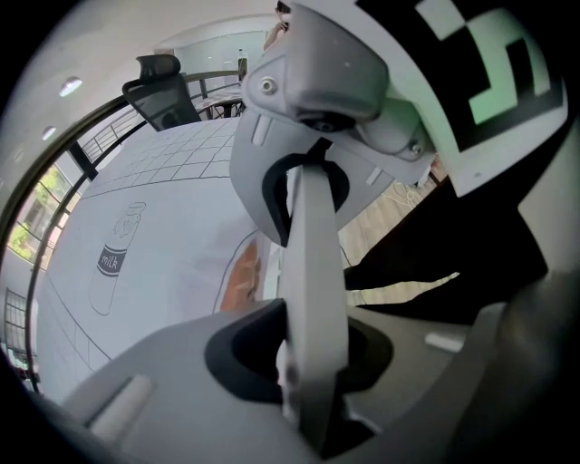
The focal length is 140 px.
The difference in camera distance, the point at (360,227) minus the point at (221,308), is 100 cm.
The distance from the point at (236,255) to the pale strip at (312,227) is 9 cm.
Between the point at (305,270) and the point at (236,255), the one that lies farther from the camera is the point at (236,255).
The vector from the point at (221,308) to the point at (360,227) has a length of 120 cm.
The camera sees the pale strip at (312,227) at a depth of 9 cm.
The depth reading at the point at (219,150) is 25 cm.
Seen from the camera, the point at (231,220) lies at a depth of 16 cm.
